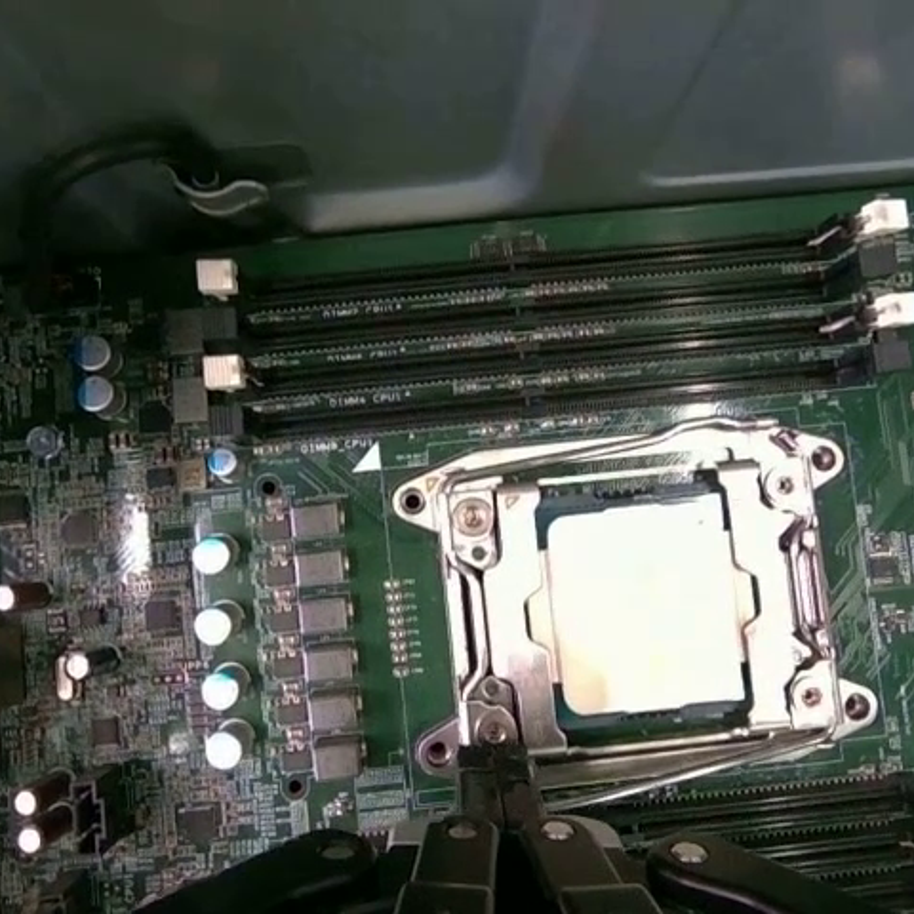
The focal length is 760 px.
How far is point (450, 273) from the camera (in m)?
0.172
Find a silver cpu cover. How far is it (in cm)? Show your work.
Position in the image: (633, 576)
Edges: (449, 633), (823, 583)
Span in the image = sqrt((823 - 449)^2 + (633 - 583)^2) = 377 px
Actual span ≈ 8.3 cm
Distance = focal length * actual span / span in the image = 760 * 8.3 / 377 = 16.7 cm
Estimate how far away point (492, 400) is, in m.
0.171
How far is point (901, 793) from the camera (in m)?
0.162
